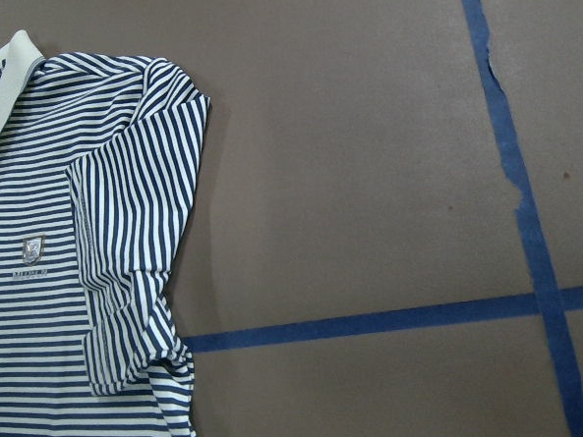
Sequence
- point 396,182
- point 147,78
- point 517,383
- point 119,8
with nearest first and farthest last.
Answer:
point 517,383 → point 396,182 → point 147,78 → point 119,8

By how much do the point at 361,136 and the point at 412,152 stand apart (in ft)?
0.103

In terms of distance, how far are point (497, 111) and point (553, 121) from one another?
0.086ft

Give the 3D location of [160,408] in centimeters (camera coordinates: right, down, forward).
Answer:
(-7.2, 10.4, 25.0)

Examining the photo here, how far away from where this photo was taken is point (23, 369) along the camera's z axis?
0.994ft

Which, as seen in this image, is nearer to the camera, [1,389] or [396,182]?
[396,182]

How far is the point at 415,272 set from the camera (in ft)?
0.762

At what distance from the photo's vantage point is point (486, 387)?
20.9cm

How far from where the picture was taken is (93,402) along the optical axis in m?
0.278

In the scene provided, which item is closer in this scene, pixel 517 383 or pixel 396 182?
pixel 517 383

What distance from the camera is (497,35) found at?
0.248 meters

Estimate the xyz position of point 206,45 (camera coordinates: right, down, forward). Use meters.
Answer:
(-0.060, -0.123, 0.322)

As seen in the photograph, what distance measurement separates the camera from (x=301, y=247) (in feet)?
0.844

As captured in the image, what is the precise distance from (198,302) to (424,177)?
14.9cm

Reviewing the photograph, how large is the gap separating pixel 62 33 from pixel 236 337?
0.303m

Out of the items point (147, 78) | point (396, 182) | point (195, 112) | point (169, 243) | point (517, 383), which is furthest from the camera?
point (147, 78)

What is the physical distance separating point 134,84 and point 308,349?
22.2 cm

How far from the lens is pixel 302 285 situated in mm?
252

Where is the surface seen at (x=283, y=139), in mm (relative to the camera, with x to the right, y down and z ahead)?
(-5, -49, 280)

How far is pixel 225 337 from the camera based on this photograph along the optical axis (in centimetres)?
26.0

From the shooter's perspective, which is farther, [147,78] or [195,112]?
[147,78]

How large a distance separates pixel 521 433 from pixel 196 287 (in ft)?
0.602

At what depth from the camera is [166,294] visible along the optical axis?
0.929 ft
